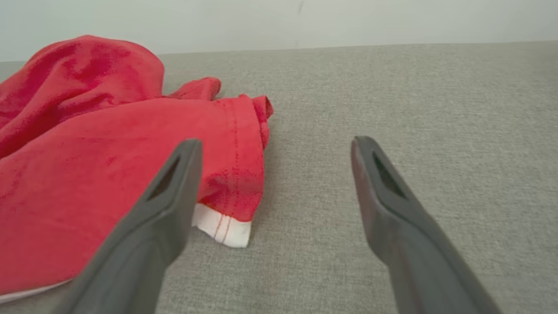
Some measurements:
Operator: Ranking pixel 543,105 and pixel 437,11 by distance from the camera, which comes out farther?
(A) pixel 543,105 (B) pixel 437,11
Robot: (B)
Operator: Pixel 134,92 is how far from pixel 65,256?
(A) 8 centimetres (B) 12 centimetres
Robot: (B)
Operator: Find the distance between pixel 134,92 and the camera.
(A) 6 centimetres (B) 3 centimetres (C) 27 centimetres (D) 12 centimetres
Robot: (C)
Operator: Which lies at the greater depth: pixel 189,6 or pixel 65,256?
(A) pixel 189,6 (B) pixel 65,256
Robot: (A)
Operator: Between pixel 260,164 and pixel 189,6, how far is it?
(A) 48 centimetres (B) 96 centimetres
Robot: (A)
